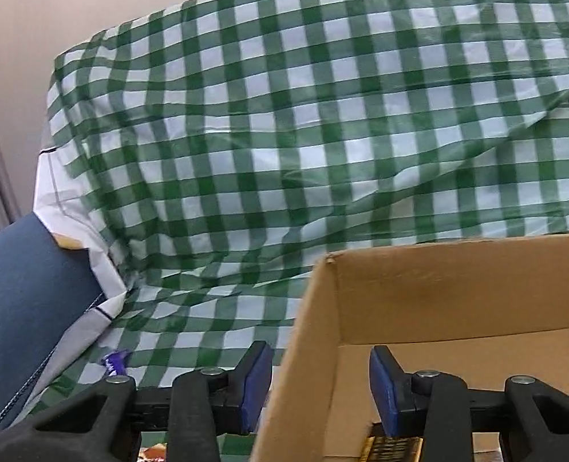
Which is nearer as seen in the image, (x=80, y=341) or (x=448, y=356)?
(x=448, y=356)

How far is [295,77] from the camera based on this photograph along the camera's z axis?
562mm

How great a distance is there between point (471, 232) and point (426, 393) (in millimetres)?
474

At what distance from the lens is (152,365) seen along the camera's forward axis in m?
0.458

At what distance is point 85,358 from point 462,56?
62.1cm

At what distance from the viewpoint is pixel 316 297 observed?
1.030 feet

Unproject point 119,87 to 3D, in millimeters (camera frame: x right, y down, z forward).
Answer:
(-242, -209, 570)

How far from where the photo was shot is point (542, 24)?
0.471 metres

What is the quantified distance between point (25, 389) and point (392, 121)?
0.568 metres

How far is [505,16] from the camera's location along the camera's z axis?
1.584ft

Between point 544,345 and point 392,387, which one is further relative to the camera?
point 544,345

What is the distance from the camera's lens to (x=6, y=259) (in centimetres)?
45.1

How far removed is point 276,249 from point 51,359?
32.7 cm

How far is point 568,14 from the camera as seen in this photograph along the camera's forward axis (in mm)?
458

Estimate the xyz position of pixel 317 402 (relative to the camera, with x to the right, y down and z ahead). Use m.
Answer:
(0.022, 0.124, 0.292)

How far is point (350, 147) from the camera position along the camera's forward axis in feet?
1.799

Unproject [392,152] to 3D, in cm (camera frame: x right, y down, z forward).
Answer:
(13.8, -10.2, 53.6)

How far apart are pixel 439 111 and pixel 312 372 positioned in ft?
1.304

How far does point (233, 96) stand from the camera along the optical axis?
58.1 cm

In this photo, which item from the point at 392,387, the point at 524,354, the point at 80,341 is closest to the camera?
the point at 392,387

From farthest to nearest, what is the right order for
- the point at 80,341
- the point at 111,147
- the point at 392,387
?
the point at 111,147 → the point at 80,341 → the point at 392,387

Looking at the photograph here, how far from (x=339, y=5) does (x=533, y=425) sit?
23.09 inches

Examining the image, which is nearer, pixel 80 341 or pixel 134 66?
pixel 80 341
